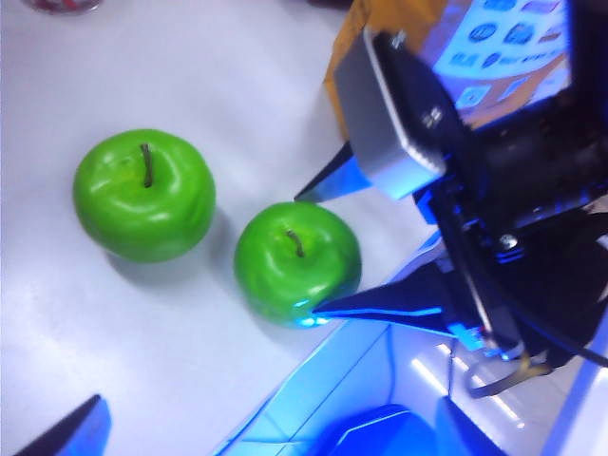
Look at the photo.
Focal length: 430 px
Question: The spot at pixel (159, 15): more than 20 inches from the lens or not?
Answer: no

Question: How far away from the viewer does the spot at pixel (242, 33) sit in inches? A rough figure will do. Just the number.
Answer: 16

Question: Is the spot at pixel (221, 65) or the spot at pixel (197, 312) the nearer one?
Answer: spot at pixel (197, 312)

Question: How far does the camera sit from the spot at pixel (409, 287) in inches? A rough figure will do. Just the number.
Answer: 8

